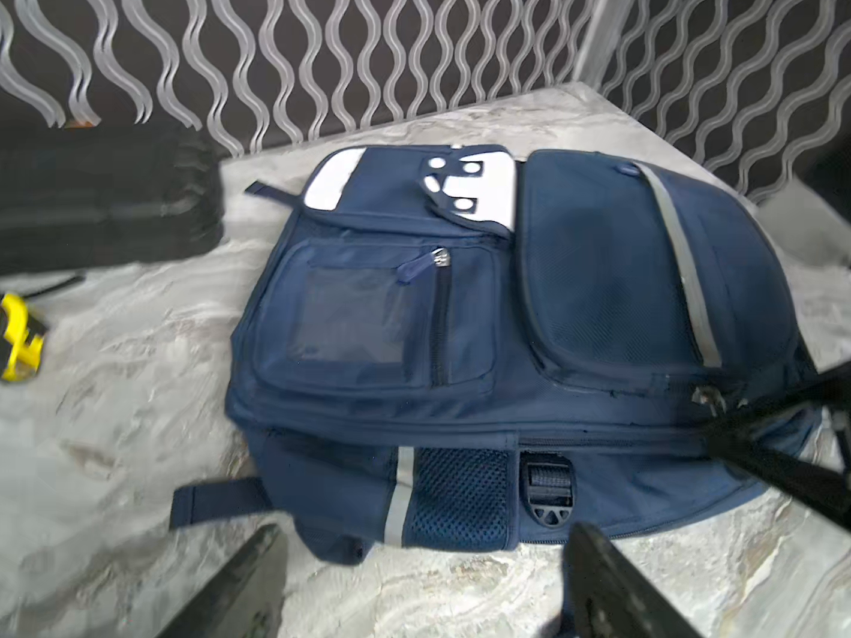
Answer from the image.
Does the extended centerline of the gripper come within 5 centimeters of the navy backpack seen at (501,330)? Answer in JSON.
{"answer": false}
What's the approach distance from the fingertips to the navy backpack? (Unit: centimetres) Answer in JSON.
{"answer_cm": 18.5}
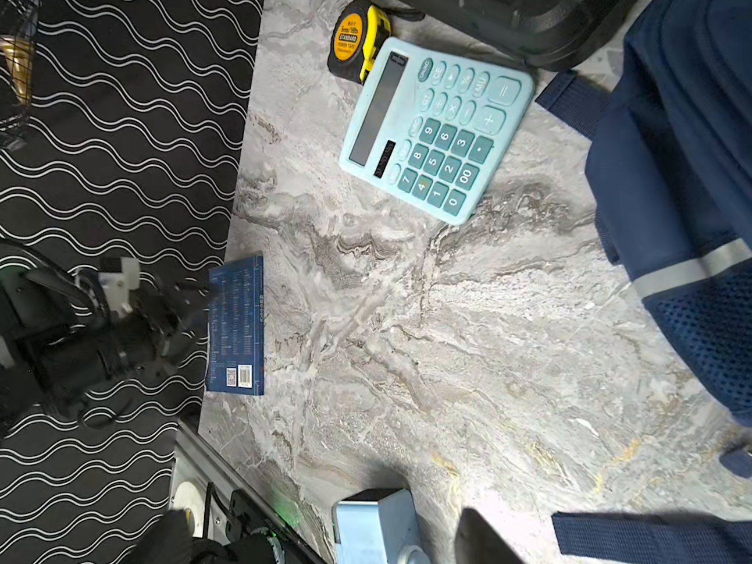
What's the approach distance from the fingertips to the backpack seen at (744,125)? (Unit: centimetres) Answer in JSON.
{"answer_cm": 14.0}
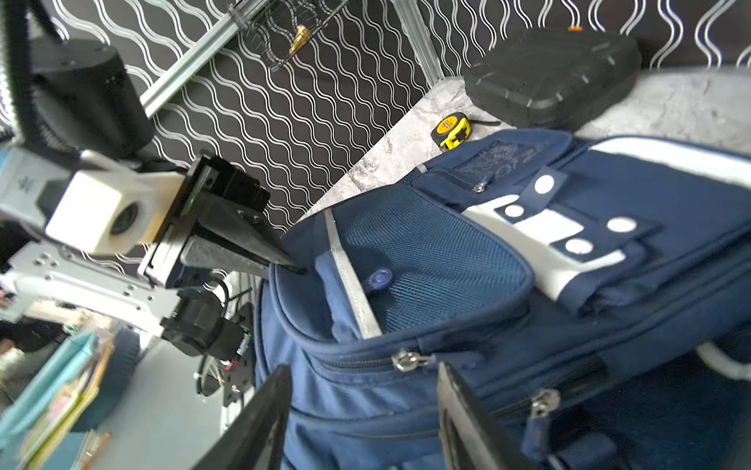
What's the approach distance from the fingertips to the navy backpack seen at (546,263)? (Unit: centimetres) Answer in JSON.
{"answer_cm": 9.5}
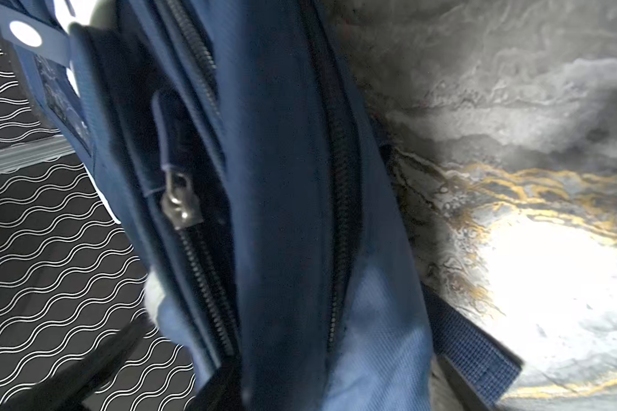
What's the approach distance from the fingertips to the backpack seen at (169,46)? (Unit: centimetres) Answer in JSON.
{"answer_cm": 3.3}
